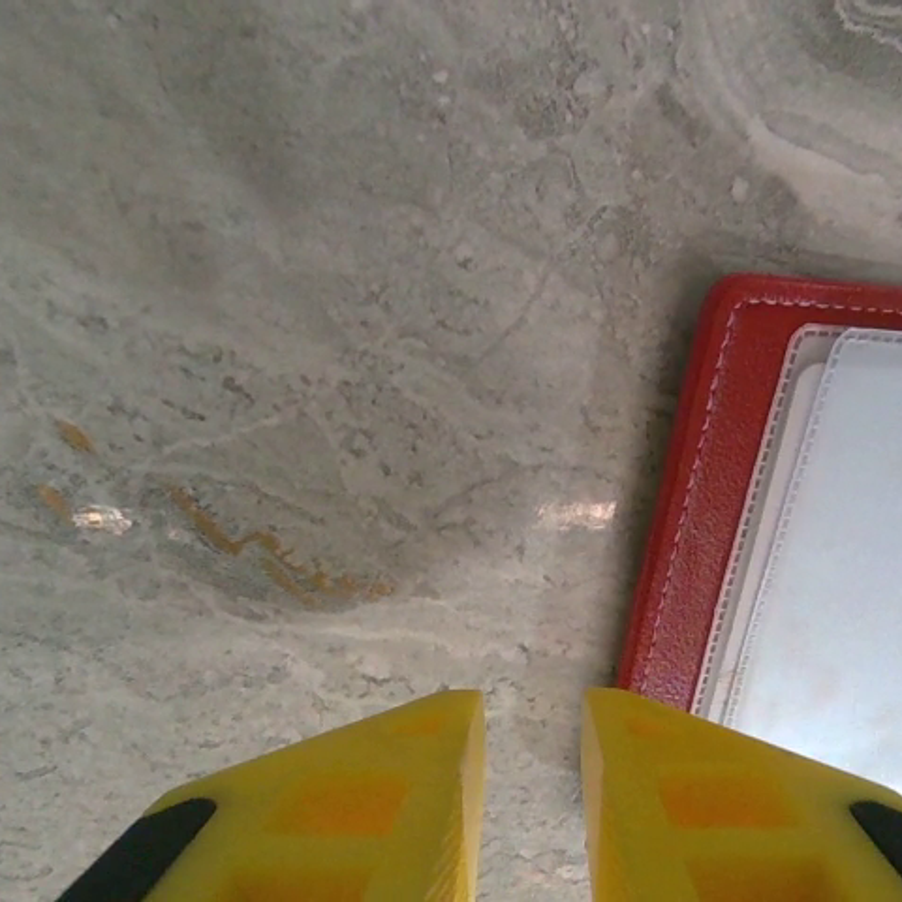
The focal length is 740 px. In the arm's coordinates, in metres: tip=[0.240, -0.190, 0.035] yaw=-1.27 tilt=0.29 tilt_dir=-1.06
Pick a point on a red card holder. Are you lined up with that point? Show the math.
Red card holder: pixel (752, 318)
Going straight down, the gripper lands at: (489, 624)
Error right in the image ≈ 0.034 m
Error up in the image ≈ 0.047 m
Image right, in the arm's axes = (cos(yaw), sin(yaw)) = (cos(-1.27), sin(-1.27)) = (0.296, -0.955)
Image up, in the arm's axes = (-sin(yaw), cos(yaw)) = (0.955, 0.296)
Move = error right × image right + error up × image up = 0.034 × (0.296, -0.955) + 0.047 × (0.955, 0.296) = (0.055, -0.019) m
Goal = tip + move = (0.240, -0.190) + (0.055, -0.019) = (0.295, -0.209) m
Length of the move = √(0.055² + (-0.019)²) = 0.058 m
Lined up (within 0.02 m)? 0.058 ≥ 0.02, so no
